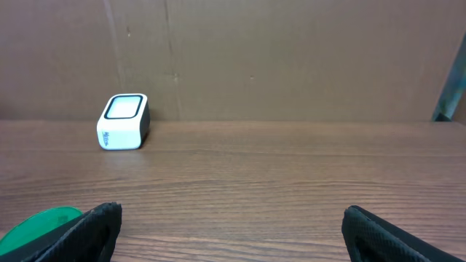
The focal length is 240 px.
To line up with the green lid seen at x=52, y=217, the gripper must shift left.
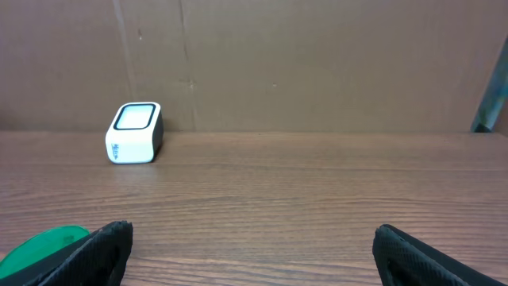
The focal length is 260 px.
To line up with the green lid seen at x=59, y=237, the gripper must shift left.
